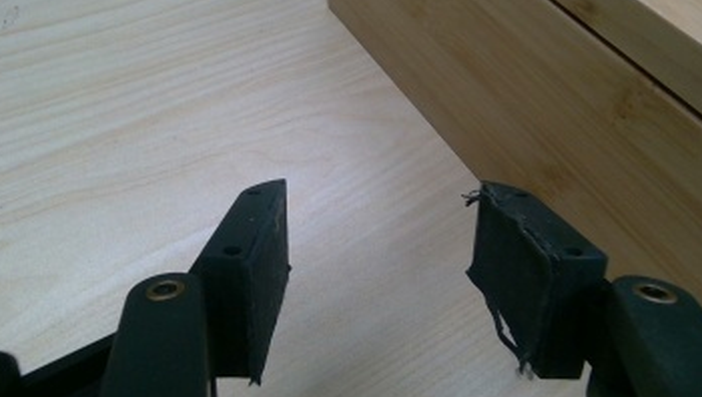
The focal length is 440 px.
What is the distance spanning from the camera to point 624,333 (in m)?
0.062

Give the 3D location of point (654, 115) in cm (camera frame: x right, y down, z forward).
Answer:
(6.9, -1.9, 9.9)

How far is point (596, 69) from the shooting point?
107mm

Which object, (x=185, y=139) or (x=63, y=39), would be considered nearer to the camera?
(x=185, y=139)

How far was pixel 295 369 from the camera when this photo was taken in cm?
13.1

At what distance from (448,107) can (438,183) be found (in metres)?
0.030

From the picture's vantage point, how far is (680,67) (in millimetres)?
90

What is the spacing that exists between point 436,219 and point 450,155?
3.1 centimetres

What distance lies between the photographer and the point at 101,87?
0.184 m

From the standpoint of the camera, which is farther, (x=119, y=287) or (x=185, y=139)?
(x=185, y=139)

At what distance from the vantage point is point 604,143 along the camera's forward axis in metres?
0.114

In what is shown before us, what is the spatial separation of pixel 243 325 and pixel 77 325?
8.9 cm

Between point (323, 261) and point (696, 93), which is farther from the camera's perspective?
point (323, 261)

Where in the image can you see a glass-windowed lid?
(564, 83)

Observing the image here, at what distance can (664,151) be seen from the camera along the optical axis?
101 mm

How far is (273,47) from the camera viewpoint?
202 mm

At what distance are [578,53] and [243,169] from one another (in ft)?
0.384

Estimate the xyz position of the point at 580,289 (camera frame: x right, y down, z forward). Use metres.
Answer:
(0.038, 0.015, 0.072)
